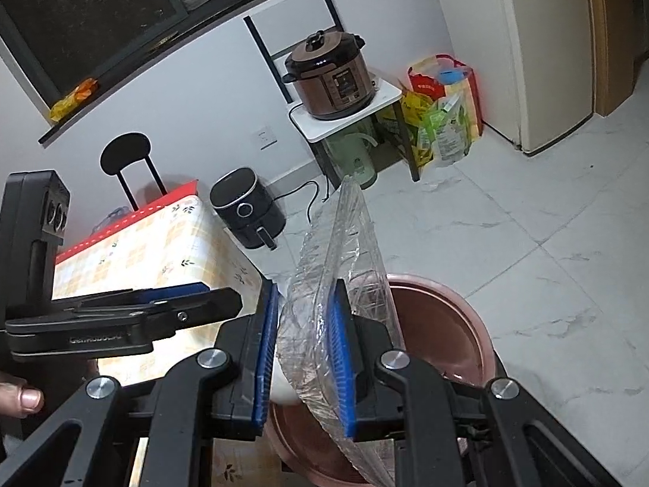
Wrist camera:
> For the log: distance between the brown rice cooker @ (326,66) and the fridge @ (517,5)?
69.2 cm
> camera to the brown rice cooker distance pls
114.0 cm
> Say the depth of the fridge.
91.6 cm
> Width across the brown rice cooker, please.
26.4 cm
